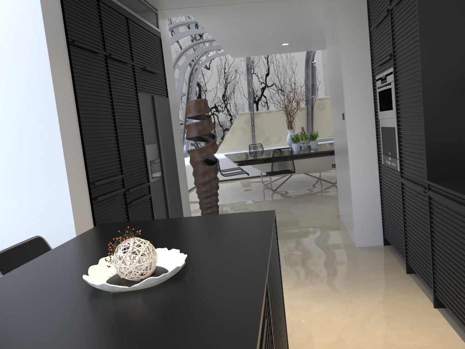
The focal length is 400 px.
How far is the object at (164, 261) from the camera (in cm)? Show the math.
Edges: (83, 279), (185, 262)
Physical span ≈ 34.4 cm
Span in the image = √((185 - 83)² + (279 - 262)²) = 103 px
Distance from the camera = focal length · physical span / span in the image = 400 · 34.4 / 103 = 133.6 cm
